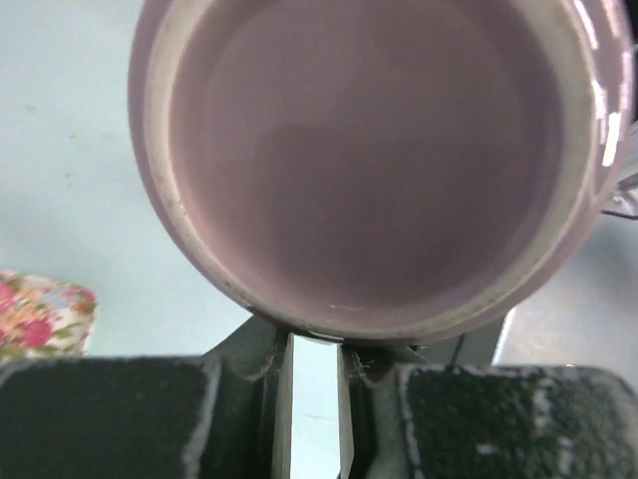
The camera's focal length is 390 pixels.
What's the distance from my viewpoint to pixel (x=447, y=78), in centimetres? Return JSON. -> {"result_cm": 7.7}
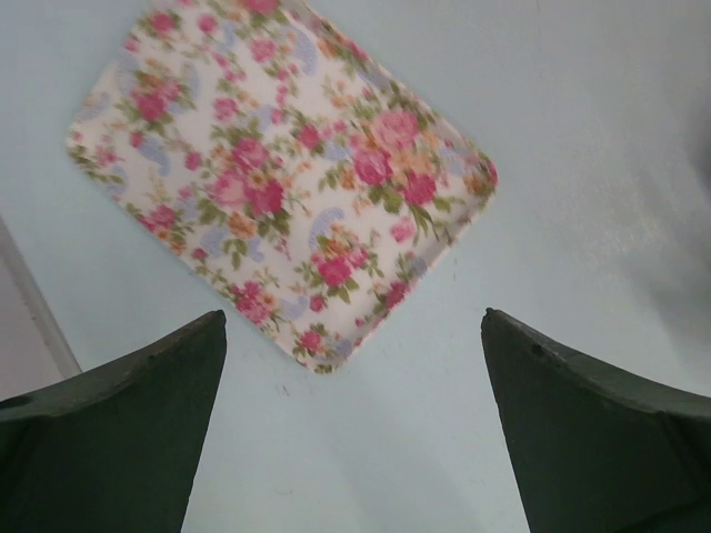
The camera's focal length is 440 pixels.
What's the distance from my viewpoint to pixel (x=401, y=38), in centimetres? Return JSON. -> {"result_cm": 32.1}
